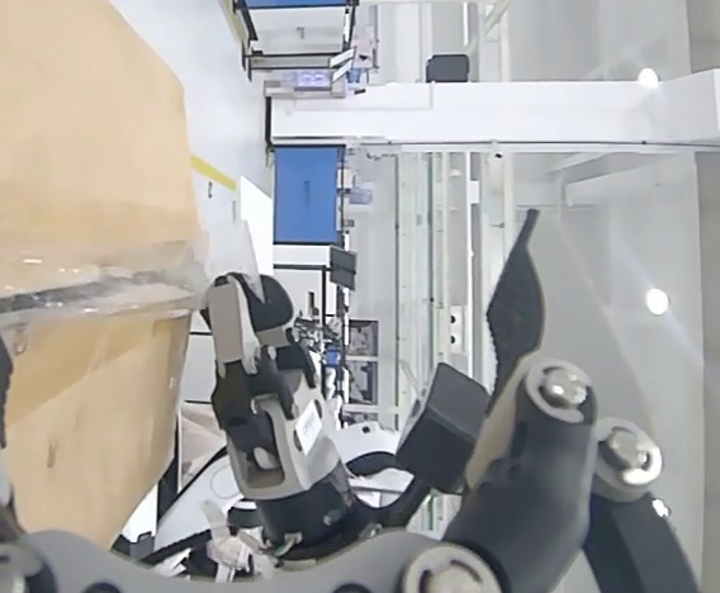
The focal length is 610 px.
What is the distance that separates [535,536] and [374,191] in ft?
23.61

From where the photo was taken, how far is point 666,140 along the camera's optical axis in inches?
198.08

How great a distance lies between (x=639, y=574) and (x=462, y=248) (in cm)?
725.4

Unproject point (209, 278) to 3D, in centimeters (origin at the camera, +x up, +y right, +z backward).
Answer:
(1.0, -8.7, -35.4)

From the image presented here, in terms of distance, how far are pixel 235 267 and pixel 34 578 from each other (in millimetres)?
303

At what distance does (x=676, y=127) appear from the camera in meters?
4.94

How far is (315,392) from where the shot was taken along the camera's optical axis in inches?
14.77

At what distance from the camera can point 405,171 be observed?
280.91 inches

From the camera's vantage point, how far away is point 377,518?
1.213 ft

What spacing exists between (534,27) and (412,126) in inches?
63.48

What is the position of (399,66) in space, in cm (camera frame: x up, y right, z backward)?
(242.1, 45.6, -634.6)

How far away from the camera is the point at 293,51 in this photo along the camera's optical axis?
18.084ft

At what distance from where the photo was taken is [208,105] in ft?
13.18

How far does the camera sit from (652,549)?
0.287 feet

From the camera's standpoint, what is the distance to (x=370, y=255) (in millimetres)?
7277

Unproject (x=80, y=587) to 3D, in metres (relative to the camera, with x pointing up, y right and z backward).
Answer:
(-0.030, -0.029, -0.063)
